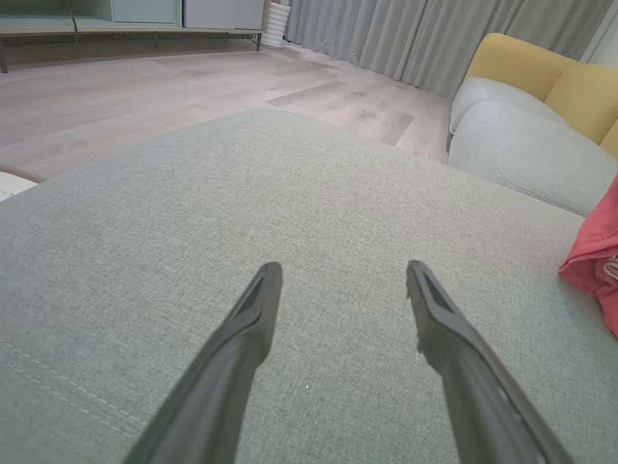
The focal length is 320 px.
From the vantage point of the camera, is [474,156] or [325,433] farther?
[474,156]

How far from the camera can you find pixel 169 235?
231 mm

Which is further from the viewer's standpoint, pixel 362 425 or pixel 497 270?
pixel 497 270

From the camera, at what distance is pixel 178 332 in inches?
7.09

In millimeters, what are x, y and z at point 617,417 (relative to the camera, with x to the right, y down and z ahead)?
(190, 115, 162)

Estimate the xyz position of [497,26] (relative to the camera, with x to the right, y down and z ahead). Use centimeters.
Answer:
(179.1, -196.9, 283.7)

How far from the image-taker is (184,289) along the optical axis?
0.199m

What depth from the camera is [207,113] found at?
1416 mm

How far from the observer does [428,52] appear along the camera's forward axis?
3.192 m

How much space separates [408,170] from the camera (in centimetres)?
38.4

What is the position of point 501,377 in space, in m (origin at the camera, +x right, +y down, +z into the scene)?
(0.039, 0.029, 0.058)

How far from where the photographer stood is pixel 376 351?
0.182 metres

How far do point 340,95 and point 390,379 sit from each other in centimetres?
230.7

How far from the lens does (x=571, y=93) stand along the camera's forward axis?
177.5 centimetres

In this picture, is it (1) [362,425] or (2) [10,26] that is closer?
(1) [362,425]

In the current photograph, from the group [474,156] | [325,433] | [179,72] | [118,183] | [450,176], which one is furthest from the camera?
[179,72]

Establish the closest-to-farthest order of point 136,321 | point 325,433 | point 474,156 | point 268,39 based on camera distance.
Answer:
point 325,433 → point 136,321 → point 474,156 → point 268,39

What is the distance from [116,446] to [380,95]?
9.124 feet

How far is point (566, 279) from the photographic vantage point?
249 millimetres

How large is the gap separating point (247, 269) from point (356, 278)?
0.247ft

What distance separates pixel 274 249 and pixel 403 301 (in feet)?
0.324

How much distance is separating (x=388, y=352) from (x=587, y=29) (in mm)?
3941

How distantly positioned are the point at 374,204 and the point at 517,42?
110.76 inches
